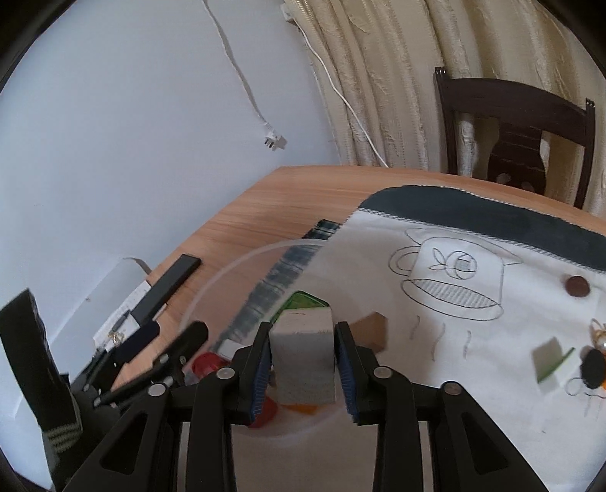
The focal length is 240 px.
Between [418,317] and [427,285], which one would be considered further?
[427,285]

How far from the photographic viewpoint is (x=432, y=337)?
17.2cm

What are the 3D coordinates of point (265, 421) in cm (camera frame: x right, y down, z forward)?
(-3.1, 14.2, 15.1)

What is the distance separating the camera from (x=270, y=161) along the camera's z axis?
0.660m

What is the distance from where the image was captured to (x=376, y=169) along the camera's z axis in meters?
0.478

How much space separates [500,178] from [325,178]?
1.396ft

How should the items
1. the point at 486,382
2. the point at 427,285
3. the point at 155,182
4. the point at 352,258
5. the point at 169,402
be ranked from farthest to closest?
the point at 155,182, the point at 352,258, the point at 427,285, the point at 486,382, the point at 169,402

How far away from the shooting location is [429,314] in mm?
190

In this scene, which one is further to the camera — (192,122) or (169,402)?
(192,122)

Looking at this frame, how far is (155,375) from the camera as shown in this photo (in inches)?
4.04

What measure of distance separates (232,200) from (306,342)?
0.567 metres

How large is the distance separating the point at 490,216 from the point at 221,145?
0.591 metres

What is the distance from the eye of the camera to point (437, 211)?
0.948 feet

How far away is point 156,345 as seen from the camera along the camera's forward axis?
268mm

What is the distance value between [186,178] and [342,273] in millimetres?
447

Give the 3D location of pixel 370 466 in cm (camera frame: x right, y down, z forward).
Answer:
(4.8, 15.4, 10.6)

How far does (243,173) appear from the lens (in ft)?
2.002

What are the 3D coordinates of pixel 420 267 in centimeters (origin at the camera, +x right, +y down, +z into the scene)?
(12.9, 2.1, 23.5)

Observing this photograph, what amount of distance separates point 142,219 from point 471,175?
821mm

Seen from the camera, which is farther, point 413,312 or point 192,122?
point 192,122

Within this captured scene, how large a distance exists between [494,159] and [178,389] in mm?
634

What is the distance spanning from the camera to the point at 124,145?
0.369 metres

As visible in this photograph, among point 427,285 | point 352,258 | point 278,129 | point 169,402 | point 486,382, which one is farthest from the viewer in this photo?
point 278,129
